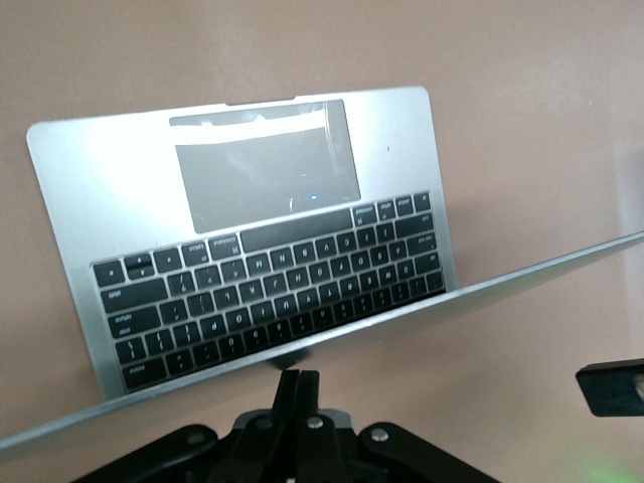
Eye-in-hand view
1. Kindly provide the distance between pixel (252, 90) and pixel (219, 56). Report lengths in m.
~0.032 metres
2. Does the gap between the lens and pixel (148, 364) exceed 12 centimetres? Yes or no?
yes
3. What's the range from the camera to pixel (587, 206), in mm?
~447 millimetres
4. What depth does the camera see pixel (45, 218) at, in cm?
~24.9 centimetres
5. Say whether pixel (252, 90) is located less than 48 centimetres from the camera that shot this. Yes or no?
yes
